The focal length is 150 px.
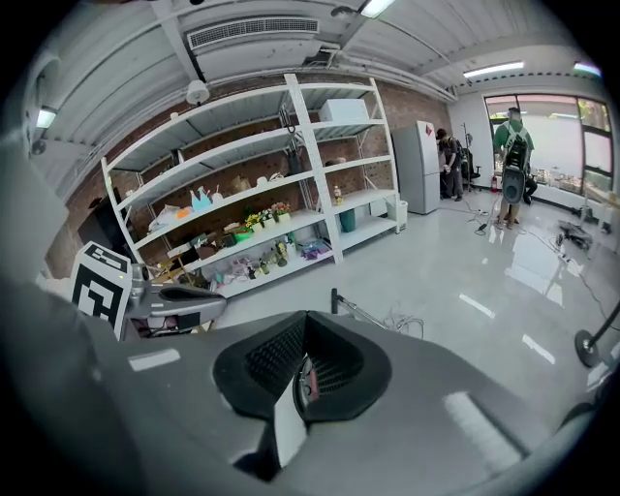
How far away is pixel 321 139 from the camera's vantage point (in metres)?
1.625

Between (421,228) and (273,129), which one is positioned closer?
(273,129)

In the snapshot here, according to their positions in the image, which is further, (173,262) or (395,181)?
(395,181)

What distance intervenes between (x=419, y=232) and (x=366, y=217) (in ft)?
2.548

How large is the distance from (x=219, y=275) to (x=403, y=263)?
1953 millimetres

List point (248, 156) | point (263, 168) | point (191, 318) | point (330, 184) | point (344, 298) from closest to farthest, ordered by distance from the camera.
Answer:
point (191, 318), point (344, 298), point (248, 156), point (263, 168), point (330, 184)

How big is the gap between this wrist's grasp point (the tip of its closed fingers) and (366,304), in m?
1.090

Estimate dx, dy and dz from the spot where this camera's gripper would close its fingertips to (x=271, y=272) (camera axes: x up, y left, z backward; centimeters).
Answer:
(-23.5, 37.7, -135.6)

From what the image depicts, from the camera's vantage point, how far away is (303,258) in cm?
154.9

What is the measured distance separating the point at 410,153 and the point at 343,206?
1.587 metres

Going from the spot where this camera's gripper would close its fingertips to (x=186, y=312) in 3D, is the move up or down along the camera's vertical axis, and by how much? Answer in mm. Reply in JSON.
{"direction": "down", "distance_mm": 25}

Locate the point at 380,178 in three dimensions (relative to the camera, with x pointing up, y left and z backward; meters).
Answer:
(1.076, -1.158, -2.140)

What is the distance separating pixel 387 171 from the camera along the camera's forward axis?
7.012 ft

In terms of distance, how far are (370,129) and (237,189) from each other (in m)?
2.117

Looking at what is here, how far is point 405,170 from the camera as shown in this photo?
1980mm

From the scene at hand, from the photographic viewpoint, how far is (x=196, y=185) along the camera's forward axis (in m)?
1.409

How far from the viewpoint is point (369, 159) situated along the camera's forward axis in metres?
1.309

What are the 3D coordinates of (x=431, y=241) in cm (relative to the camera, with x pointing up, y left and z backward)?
(3.4, -141.6, -141.0)

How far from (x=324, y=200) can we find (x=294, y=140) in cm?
88.4

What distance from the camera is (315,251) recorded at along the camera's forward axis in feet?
5.008

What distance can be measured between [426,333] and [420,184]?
2.129 meters

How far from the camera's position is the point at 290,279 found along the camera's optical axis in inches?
61.56

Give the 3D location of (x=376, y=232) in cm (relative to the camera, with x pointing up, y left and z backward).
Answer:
(13.8, -79.7, -164.8)

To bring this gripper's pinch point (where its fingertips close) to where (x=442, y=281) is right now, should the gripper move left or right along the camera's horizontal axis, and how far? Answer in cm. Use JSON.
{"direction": "right", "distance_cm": 108.9}

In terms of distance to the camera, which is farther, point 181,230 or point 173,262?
point 181,230

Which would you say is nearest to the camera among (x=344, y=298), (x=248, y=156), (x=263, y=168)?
(x=344, y=298)

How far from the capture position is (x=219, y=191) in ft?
5.008
